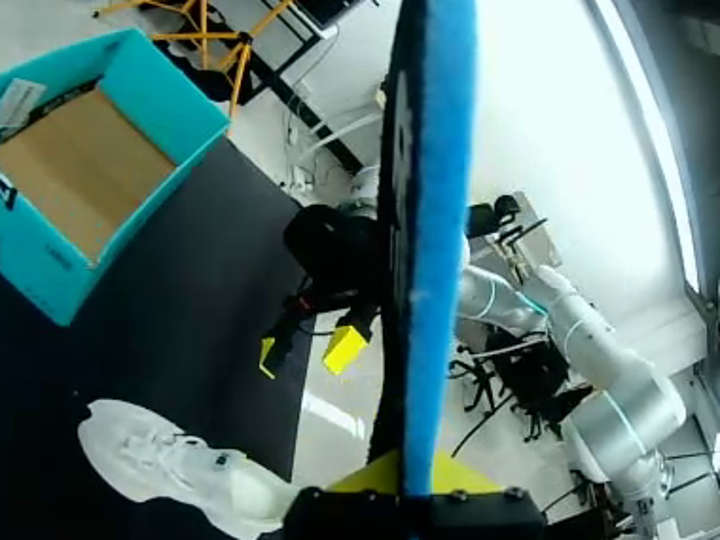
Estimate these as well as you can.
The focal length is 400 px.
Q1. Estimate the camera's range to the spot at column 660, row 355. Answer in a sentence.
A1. The camera sees the spot at column 660, row 355 at a depth of 4.12 m.

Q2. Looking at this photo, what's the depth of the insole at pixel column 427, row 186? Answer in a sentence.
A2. Measured from the camera, the insole at pixel column 427, row 186 is 0.06 m away.

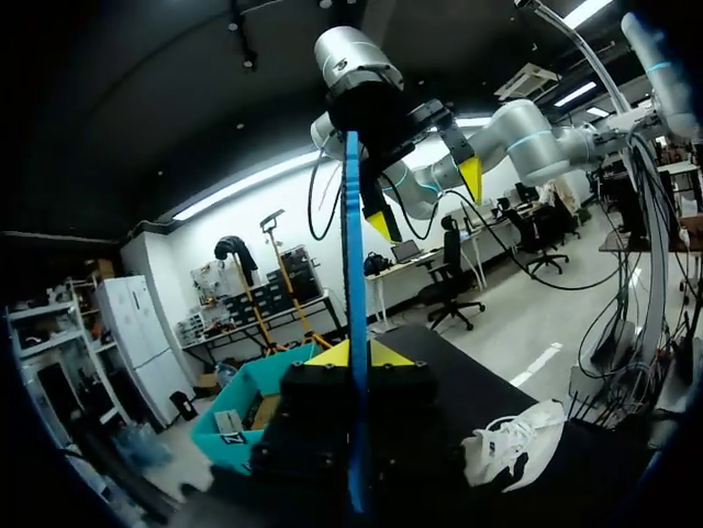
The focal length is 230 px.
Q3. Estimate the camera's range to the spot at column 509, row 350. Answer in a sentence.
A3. The camera sees the spot at column 509, row 350 at a depth of 1.42 m.

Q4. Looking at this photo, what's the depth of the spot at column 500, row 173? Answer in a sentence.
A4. Measured from the camera, the spot at column 500, row 173 is 3.29 m away.

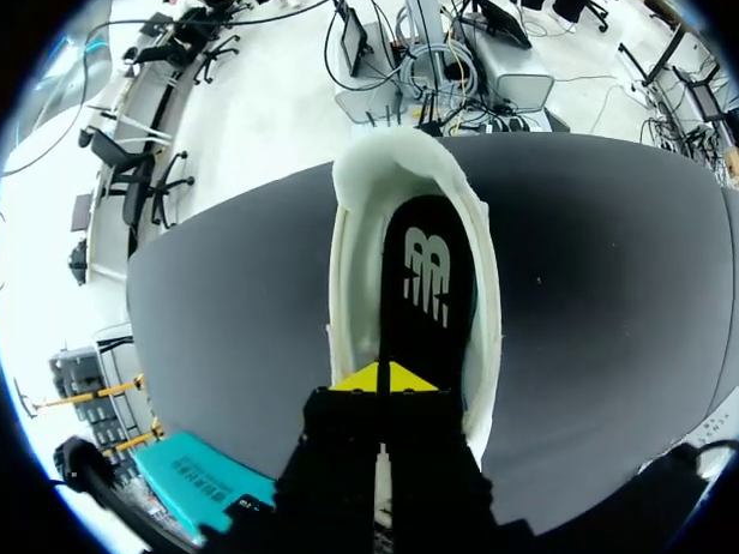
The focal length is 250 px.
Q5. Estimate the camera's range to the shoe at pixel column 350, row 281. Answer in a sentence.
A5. The camera sees the shoe at pixel column 350, row 281 at a depth of 0.13 m.

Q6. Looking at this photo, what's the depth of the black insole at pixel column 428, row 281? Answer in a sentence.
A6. Measured from the camera, the black insole at pixel column 428, row 281 is 0.14 m away.

